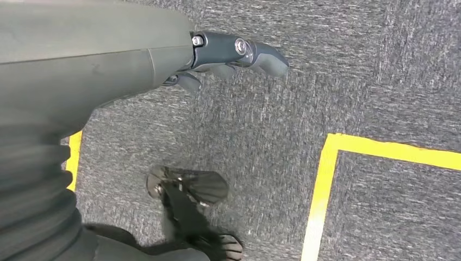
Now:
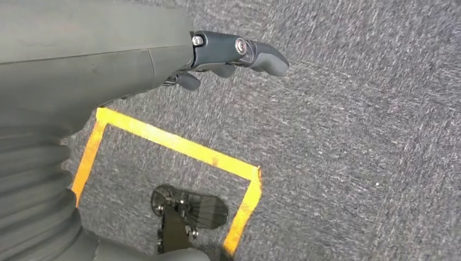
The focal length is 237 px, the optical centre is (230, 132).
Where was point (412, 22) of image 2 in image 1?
out of view
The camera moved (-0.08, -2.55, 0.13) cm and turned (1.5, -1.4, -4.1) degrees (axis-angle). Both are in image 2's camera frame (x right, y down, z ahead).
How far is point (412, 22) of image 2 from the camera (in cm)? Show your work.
Match in image 1: out of view, so can't triangulate
Estimated depth ≈ 30.1 cm
